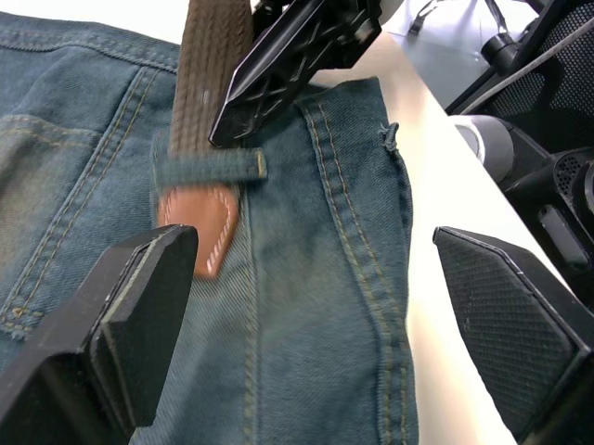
how far the point at (x=345, y=158) from the point at (x=179, y=124)
I need it in m. Leave out the unit.
=> 0.080
how far the point at (x=123, y=158) from the point at (x=356, y=13)
I need it in m. Leave out the unit.
=> 0.128
how far the point at (x=125, y=131) from the point at (x=262, y=431)
I need it in m. Leave out the unit.
=> 0.156
